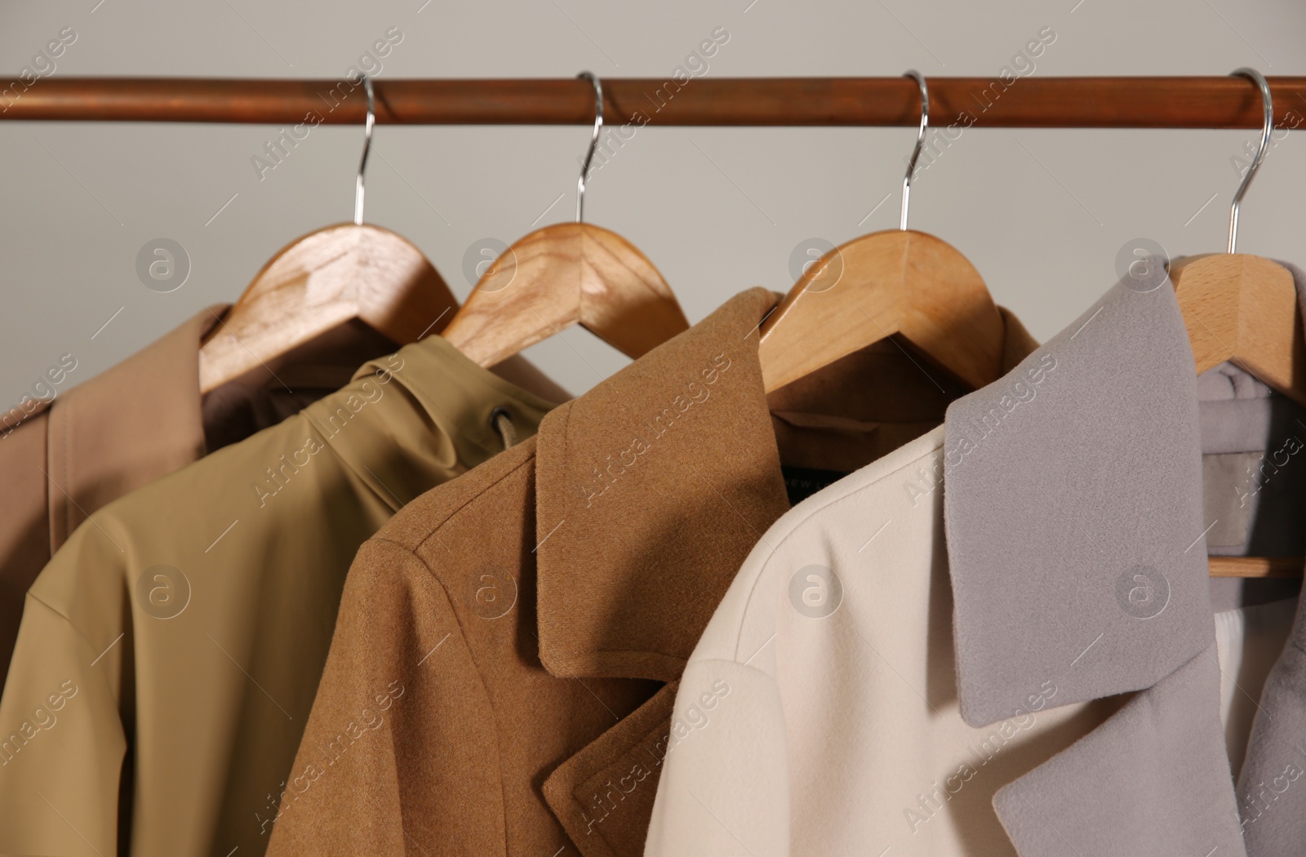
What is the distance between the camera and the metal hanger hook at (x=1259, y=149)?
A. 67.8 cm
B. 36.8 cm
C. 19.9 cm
A
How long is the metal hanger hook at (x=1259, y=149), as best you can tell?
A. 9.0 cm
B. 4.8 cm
A
